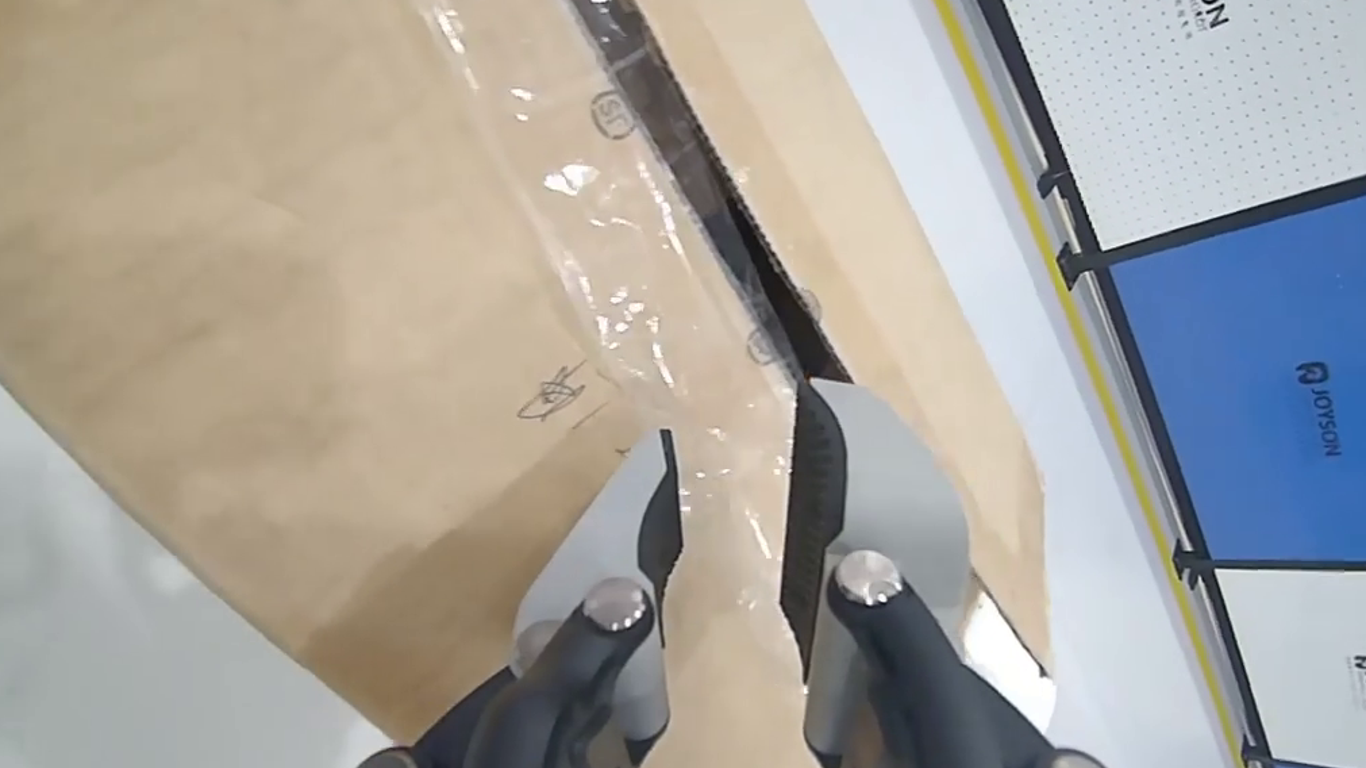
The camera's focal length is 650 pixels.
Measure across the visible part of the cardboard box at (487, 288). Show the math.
Physical span ≈ 22.1 cm
Edges: (104, 485), (854, 100)
Span in pixels = sqrt((854 - 104)^2 + (485 - 100)^2) = 843 px
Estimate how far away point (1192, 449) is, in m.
2.582
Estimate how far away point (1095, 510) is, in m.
2.260
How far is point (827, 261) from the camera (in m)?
0.183
